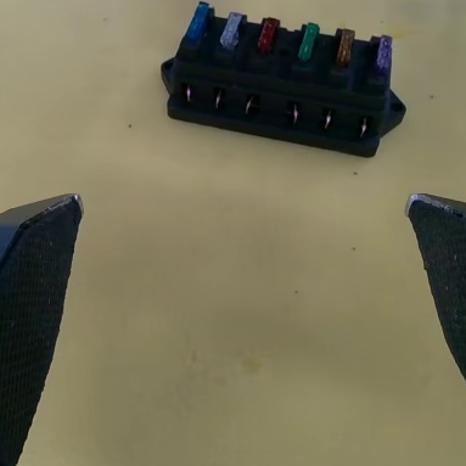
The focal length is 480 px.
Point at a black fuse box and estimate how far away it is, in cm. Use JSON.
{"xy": [309, 88], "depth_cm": 19.5}
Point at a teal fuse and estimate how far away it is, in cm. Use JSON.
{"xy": [312, 31], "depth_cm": 19.5}
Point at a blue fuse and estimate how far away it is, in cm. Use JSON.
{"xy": [195, 33], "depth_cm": 20.1}
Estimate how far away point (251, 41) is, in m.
0.206
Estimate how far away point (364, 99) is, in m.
0.193
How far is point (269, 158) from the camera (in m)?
0.208
